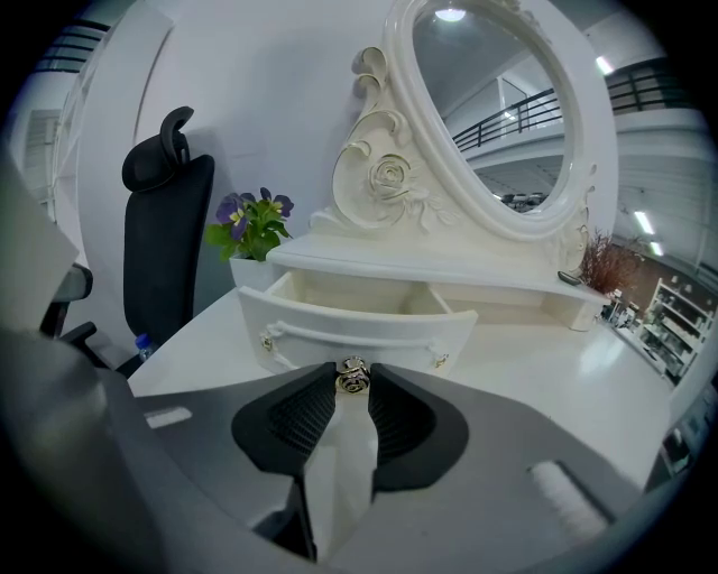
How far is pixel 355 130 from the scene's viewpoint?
6.67 inches

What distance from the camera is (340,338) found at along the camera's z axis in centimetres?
10.5

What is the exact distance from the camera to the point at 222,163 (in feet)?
0.83

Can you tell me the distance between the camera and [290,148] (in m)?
0.24

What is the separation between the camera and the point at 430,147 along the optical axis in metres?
0.17

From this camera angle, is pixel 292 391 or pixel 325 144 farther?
pixel 325 144

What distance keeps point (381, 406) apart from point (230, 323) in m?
0.18

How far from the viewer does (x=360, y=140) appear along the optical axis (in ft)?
0.57

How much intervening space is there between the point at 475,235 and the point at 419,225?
0.291 feet

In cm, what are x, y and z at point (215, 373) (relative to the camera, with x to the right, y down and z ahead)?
(-11.8, 7.5, 10.7)

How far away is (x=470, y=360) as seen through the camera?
150 mm

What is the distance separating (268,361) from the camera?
0.393 feet

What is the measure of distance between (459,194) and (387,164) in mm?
105

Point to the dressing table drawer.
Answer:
(369, 326)

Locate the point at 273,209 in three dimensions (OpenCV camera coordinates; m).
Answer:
(-0.099, -0.088, 0.178)

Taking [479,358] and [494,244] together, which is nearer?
[479,358]

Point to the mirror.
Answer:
[495, 102]

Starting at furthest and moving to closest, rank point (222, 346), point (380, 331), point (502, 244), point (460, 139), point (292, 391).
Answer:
point (502, 244) > point (460, 139) > point (222, 346) > point (380, 331) > point (292, 391)

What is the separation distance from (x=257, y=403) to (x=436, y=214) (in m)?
0.25
